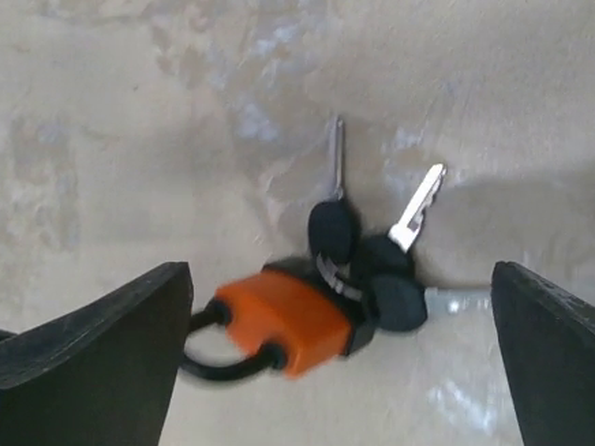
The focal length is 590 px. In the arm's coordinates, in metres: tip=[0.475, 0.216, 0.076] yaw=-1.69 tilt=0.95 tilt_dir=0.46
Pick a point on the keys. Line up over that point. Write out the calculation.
Keys: pixel (365, 258)
Where the gripper would land: (448, 247)
Offset right in the picture ≈ -0.028 m
Offset up in the picture ≈ -0.005 m
Picture right, in the arm's axes = (cos(yaw), sin(yaw)) = (cos(-1.69), sin(-1.69)) = (-0.119, -0.993)
Picture up, in the arm's axes = (-sin(yaw), cos(yaw)) = (0.993, -0.119)
Move = offset right × picture right + offset up × picture up = -0.028 × (-0.119, -0.993) + (-0.005) × (0.993, -0.119) = (-0.002, 0.028) m
New position = tip + move = (0.475, 0.216) + (-0.002, 0.028) = (0.473, 0.244) m
Distance to move = √((-0.002)² + 0.028²) = 0.028 m
Lined up before the move (within 0.02 m)? 0.028 ≥ 0.02, so no
